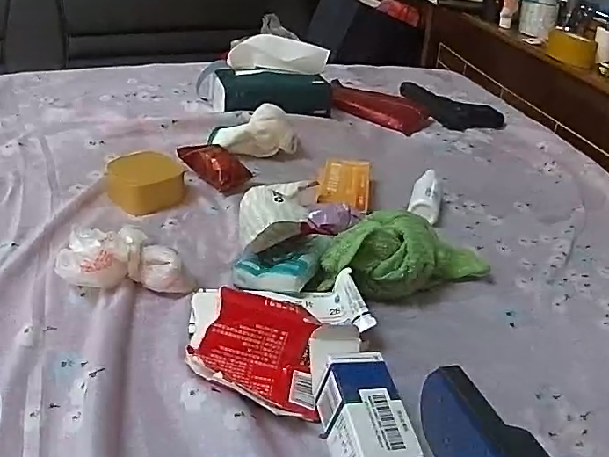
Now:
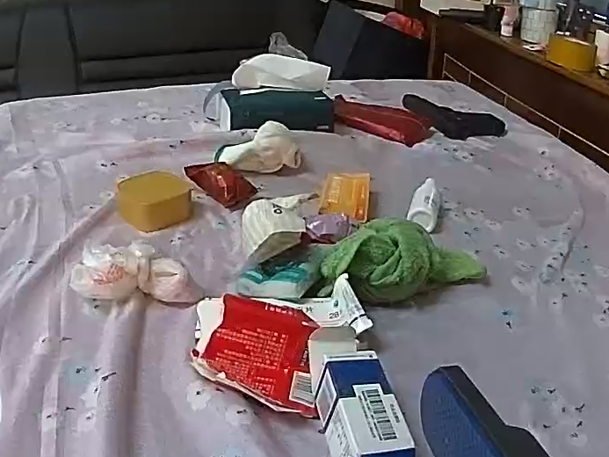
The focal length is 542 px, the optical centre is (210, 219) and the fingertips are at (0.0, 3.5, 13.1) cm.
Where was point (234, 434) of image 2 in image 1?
[231, 439]
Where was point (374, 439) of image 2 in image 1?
[382, 449]
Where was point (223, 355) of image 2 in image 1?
[219, 352]
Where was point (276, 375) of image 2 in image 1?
[274, 375]
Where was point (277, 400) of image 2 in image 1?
[276, 402]
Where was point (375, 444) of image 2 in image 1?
[383, 454]
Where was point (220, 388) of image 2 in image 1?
[216, 389]
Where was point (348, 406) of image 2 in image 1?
[354, 412]
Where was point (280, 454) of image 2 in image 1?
out of view
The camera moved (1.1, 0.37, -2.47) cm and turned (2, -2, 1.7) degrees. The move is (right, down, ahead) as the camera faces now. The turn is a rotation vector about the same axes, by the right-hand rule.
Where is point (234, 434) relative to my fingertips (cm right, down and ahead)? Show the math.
In image 1: (231, 439)
Lens distortion: noticeable, but triangulation still works here
Without the rotation = (231, 439) rotated by (-2, 2, -1.7) degrees = (257, 461)
Parallax in y = 461 - 434 = 27 px
Pixels from centre = 461 - 219 = 242 px
Depth = (focal length * move down - pixels from centre * move ahead) / parallax = (542 * 0.37 - 242 * (-2.47)) / 27 = (200.54 - (-597.74)) / 27 = 798.28 / 27 = 29.6 cm
Right of the camera ≈ 1.4 cm
Down from the camera ≈ 12.5 cm
Offset = (right, down, depth) - fingertips = (1.4, 12.5, 29.6) - (0.0, 3.5, 13.1) = (1.4, 9.0, 16.5) cm
Would the fingertips close on that exact spot? no
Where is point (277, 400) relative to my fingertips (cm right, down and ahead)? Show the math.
In image 1: (276, 402)
Lens distortion: small
Without the rotation = (276, 402) rotated by (-2, 2, -1.7) degrees = (302, 422)
Parallax in x = 302 - 277 = 25 px
Pixels from centre = 302 - 210 = 92 px
Depth = (focal length * move right - pixels from centre * move ahead) / parallax = (542 * 1.1 - 92 * (-2.47)) / 25 = (596.2 - (-227.24)) / 25 = 823.44 / 25 = 32.9 cm
Right of the camera ≈ 4.2 cm
Down from the camera ≈ 11.5 cm
Offset = (right, down, depth) - fingertips = (4.2, 11.5, 32.9) - (0.0, 3.5, 13.1) = (4.2, 8.0, 19.8) cm
Would the fingertips close on that exact spot? no
